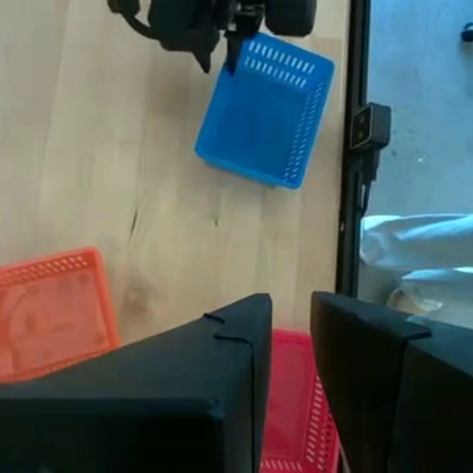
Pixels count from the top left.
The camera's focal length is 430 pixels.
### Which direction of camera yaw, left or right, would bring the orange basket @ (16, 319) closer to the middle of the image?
left

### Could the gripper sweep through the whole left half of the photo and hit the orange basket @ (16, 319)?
yes

